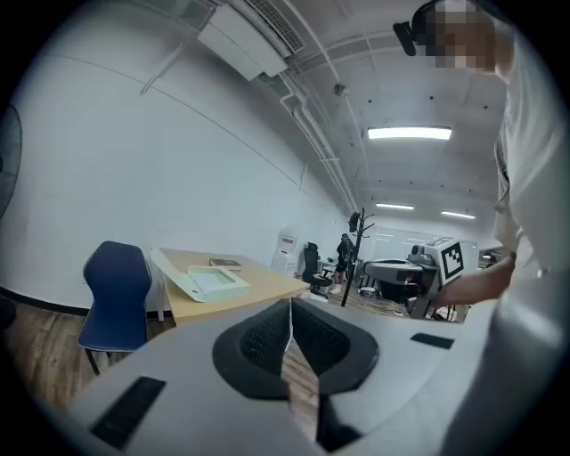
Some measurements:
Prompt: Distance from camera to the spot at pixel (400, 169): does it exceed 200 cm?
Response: yes

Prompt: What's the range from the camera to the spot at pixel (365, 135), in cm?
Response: 241.3 cm or so.

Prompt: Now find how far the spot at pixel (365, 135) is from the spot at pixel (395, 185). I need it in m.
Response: Around 2.485 m.

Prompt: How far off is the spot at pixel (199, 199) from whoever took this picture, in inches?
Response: It's 46.5 in away.

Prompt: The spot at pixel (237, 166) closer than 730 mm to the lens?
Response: no

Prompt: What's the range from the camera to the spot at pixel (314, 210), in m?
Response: I'd say 3.138 m.

